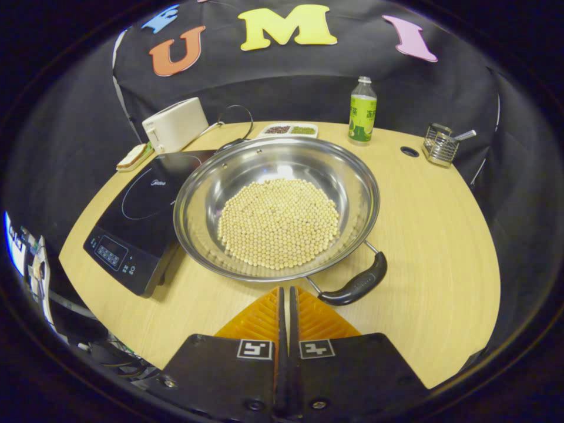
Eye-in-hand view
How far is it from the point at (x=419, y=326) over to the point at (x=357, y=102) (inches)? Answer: 19.1
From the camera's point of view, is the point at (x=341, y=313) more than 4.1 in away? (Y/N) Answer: Y
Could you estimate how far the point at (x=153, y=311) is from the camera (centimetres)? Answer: 19.1
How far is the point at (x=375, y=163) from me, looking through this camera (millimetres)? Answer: 373
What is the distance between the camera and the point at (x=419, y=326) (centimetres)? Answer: 13.9
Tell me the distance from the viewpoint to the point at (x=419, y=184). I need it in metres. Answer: 0.310
